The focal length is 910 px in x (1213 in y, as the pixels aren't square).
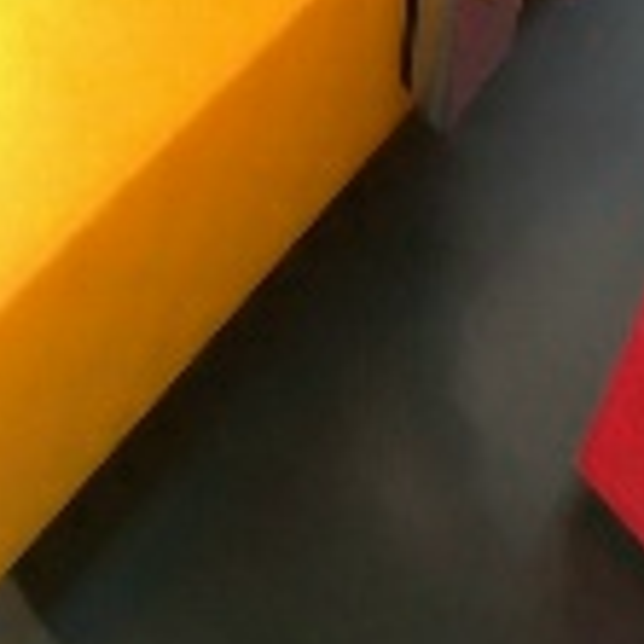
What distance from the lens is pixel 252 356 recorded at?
0.146 metres

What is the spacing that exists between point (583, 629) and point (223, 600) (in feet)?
0.164

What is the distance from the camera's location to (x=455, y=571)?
13.4 centimetres

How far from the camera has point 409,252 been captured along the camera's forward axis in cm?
15.5

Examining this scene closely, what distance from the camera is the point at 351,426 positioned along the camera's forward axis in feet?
0.466

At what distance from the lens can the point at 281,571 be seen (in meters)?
0.133

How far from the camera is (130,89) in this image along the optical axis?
3.80 inches

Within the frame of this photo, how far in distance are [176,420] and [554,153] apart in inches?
3.00

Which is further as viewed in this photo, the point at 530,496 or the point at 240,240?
the point at 530,496

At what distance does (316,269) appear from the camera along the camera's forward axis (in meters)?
0.153

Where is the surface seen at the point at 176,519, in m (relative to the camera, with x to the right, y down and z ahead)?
(-0.021, 0.021, 0.136)

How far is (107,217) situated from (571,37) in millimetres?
115

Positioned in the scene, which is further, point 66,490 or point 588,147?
point 588,147

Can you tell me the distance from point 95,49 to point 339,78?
3.2 cm

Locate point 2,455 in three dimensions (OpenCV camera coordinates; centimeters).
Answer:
(-3.4, 1.0, 9.7)

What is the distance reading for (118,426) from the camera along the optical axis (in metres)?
0.114

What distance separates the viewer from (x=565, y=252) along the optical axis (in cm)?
15.5

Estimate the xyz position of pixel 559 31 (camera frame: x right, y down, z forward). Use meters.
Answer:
(0.047, -0.043, 0.176)

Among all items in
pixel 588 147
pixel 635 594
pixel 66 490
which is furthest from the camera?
pixel 588 147

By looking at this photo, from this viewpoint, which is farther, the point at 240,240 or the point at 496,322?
the point at 496,322

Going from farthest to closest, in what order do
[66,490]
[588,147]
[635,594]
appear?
[588,147]
[635,594]
[66,490]

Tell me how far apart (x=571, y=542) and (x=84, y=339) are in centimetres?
7.6
